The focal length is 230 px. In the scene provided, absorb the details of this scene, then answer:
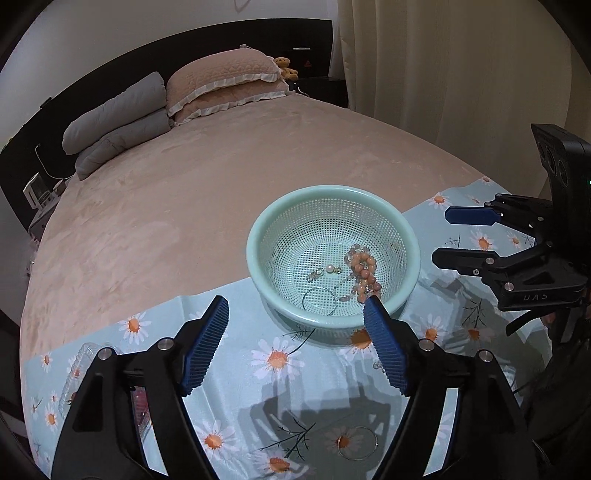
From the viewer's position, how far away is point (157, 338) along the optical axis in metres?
0.252

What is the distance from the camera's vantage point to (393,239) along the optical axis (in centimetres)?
29.4

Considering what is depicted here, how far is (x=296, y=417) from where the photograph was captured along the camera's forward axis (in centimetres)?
19.4

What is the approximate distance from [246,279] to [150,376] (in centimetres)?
26.0

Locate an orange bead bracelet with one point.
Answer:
[364,271]

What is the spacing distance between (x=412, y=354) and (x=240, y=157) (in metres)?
0.612

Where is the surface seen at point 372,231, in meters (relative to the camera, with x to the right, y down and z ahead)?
(0.118, -0.013, 0.332)

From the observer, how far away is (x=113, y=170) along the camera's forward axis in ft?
2.345

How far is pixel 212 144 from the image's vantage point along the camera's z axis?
0.683 m

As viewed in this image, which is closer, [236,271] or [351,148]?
[236,271]

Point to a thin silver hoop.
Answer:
[318, 301]

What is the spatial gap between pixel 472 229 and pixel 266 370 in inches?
16.85

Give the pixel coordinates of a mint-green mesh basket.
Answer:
[255,255]

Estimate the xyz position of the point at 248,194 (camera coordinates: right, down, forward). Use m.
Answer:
(-0.096, -0.094, 0.458)

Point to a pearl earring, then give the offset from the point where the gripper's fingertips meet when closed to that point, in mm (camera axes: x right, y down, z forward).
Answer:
(329, 270), offset (49, 7, 188)

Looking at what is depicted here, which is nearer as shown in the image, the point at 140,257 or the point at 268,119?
the point at 140,257

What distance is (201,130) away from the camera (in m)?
0.822

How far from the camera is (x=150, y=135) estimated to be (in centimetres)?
89.6

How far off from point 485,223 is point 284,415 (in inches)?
11.41

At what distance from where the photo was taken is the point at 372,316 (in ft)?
0.351

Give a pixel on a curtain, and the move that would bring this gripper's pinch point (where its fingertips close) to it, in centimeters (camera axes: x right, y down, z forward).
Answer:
(443, 74), offset (76.0, -88.2, 60.4)

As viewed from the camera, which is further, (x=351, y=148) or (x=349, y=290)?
(x=351, y=148)
